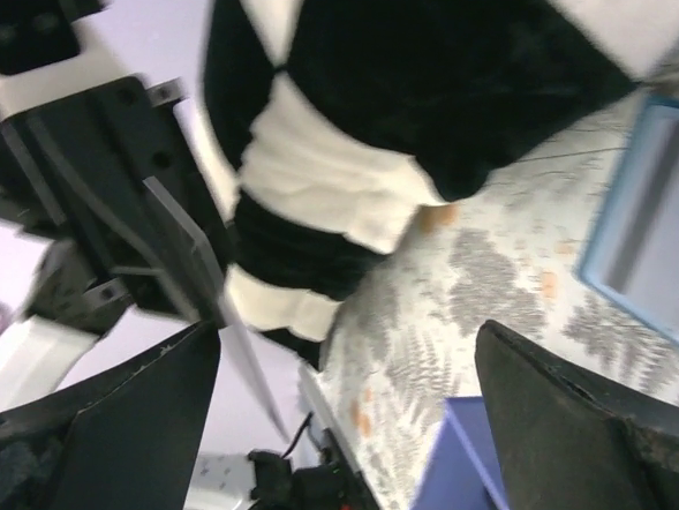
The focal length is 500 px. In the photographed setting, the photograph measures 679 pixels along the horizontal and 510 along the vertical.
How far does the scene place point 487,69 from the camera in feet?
0.763

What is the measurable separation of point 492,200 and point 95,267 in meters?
0.274

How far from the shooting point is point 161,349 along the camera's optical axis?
11.3 centimetres

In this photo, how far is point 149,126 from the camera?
221 mm

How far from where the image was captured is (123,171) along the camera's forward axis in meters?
0.214

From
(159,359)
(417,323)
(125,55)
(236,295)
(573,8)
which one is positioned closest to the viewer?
(159,359)

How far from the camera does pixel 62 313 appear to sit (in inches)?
13.28

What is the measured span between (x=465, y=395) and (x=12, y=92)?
0.359 meters

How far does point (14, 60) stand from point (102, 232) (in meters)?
0.081

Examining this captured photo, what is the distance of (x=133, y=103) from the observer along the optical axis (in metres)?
0.222

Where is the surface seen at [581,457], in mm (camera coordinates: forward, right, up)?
(78, 39, -32)

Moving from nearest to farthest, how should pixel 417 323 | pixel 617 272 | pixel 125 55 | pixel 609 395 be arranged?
pixel 609 395
pixel 617 272
pixel 417 323
pixel 125 55

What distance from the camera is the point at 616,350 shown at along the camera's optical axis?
0.868 ft

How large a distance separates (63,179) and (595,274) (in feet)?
0.883

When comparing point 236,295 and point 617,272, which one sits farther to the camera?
point 236,295

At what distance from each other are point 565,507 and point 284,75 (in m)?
0.300

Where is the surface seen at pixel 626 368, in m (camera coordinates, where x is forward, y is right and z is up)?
(0.258, 0.152, -0.060)

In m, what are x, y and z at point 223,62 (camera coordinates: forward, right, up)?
(0.396, -0.092, 0.151)

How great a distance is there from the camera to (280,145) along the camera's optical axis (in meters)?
0.378

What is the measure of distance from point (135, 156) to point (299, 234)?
0.251m

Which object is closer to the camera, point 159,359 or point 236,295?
point 159,359

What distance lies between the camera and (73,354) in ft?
1.191

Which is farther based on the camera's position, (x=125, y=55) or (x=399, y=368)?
(x=125, y=55)
